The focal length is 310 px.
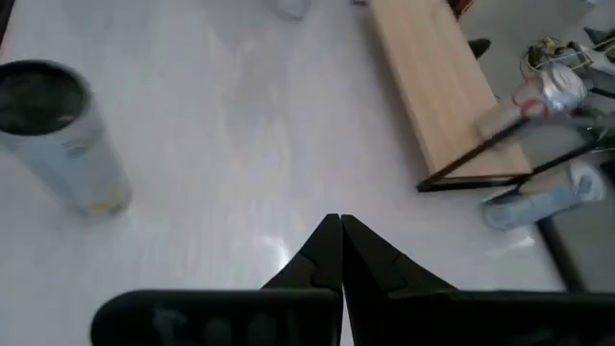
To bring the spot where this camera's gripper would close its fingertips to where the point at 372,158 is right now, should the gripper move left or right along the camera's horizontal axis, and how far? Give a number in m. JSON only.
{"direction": "right", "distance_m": 0.077}

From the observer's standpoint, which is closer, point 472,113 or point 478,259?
point 478,259

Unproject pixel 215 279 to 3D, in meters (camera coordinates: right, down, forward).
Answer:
(-0.096, 0.104, 0.305)

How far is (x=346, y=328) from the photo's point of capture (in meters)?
0.317

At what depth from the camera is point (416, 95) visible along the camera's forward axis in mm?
477

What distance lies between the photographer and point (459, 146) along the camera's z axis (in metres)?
0.455

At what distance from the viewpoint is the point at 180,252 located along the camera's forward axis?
1.011 ft

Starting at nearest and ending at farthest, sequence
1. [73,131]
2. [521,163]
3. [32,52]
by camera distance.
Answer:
[73,131], [32,52], [521,163]

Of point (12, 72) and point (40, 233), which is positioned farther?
point (40, 233)

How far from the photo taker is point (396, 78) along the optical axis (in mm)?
490

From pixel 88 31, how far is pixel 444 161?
502 millimetres

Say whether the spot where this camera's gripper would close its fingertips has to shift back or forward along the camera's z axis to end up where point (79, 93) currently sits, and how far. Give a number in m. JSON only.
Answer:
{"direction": "forward", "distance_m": 0.087}

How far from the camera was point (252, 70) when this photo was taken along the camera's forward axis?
457mm

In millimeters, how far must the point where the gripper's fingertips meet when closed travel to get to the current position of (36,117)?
192

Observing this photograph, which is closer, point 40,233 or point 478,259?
point 40,233

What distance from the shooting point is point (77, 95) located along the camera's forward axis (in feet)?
0.641

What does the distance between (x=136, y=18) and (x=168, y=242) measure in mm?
326

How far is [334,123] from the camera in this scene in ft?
1.520

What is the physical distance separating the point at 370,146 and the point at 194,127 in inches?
9.73

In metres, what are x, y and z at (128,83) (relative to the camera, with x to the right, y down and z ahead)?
(-0.229, -0.113, 0.382)

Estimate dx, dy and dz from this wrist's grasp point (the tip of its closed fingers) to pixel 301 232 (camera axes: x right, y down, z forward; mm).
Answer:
(-23, 48, 250)

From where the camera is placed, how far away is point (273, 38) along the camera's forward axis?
19.76 inches

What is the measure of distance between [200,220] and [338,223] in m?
0.270

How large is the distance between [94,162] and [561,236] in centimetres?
60.1

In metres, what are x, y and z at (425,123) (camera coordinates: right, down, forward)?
(0.166, -0.075, 0.455)

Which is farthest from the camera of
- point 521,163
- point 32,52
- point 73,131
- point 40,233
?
point 521,163

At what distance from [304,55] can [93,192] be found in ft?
1.238
